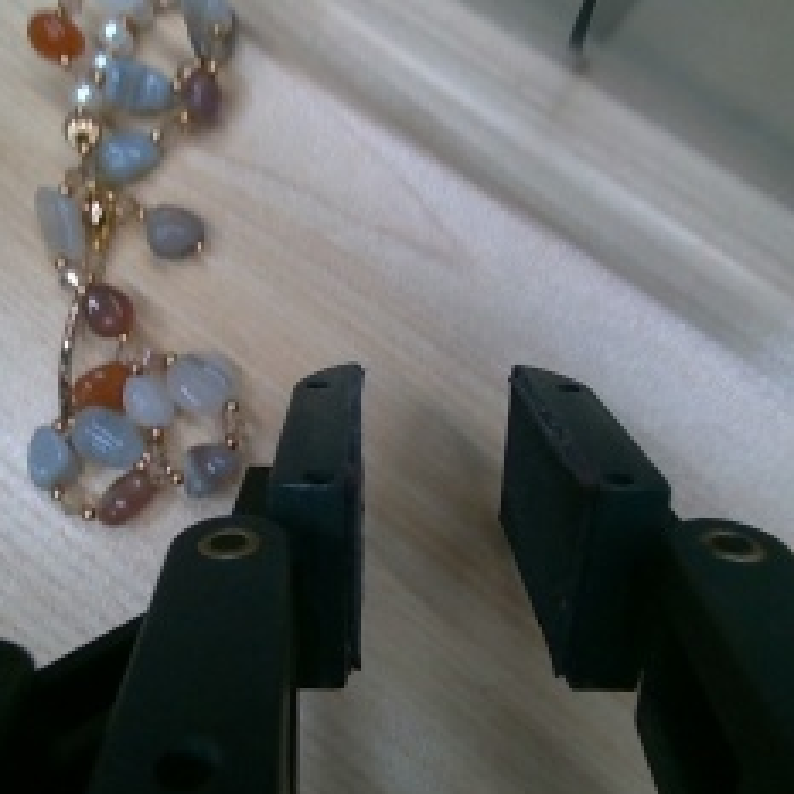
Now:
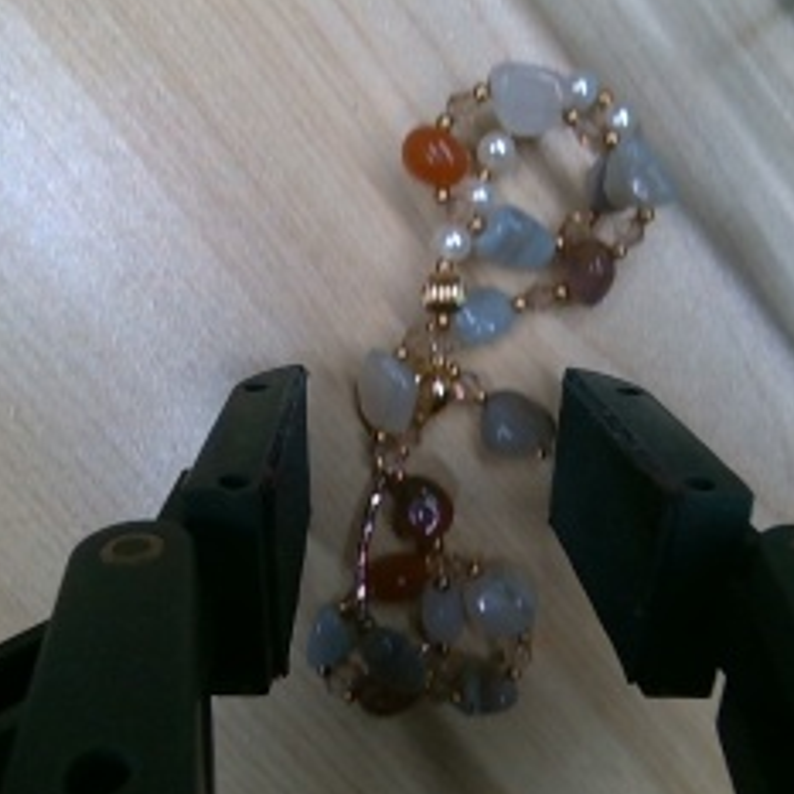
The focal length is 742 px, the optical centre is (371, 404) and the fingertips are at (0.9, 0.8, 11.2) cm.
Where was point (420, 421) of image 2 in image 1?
[98, 248]
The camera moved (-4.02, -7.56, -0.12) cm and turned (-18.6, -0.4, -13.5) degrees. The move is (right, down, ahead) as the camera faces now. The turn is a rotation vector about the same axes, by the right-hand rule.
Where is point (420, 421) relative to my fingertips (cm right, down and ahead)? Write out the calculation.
In image 1: (98, 248)
Lens distortion: small
Corrected for the turn = (98, 248) rotated by (18.6, 0.4, 13.5) degrees = (145, -102)
Disparity in y = -102 - 421 = -523 px
Pixels from centre = -102 - 404 = -506 px
Depth = (focal length × move down - pixels from centre × move ahead) / disparity = (742 × (-7.56) - (-506) × (-0.12)) / (-523) = (-5609.52 - 60.72) / (-523) = -5670.24 / (-523) = 10.8 cm
Right of the camera = (x - centre x) × depth / focal length = (420 - 371) × 10.8 / 742 = 0.7 cm
Down from the camera = (y - centre y) × depth / focal length = (421 - 404) × 10.8 / 742 = 0.2 cm
Offset = (right, down, depth) - fingertips = (0.7, 0.2, 10.8) - (0.9, 0.8, 11.2) = (-0.2, -0.6, -0.4) cm
Between the fingers? yes
